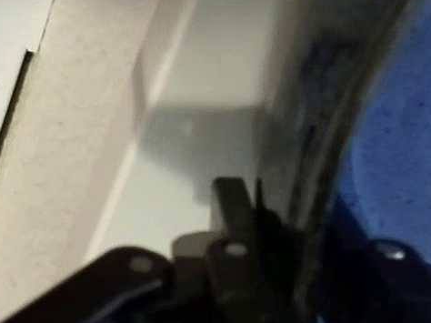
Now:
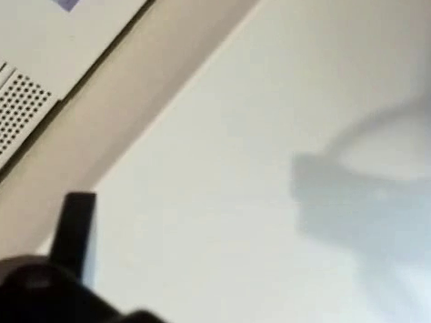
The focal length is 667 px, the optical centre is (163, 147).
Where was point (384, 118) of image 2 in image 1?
out of view
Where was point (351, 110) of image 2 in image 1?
out of view
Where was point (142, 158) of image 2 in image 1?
out of view
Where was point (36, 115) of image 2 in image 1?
out of view
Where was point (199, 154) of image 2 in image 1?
out of view
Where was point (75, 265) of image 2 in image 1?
on the gripper
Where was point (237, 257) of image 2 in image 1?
out of view
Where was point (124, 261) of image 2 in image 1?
out of view
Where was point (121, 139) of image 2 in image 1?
out of view
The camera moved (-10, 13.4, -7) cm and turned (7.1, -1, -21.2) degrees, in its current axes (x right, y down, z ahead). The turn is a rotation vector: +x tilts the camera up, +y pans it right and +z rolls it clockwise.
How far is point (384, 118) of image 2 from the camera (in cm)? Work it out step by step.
In image 1: out of view, so can't triangulate
Depth ≈ 29.7 cm
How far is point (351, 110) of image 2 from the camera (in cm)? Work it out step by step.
In image 1: out of view, so can't triangulate
Depth ≈ 29.2 cm
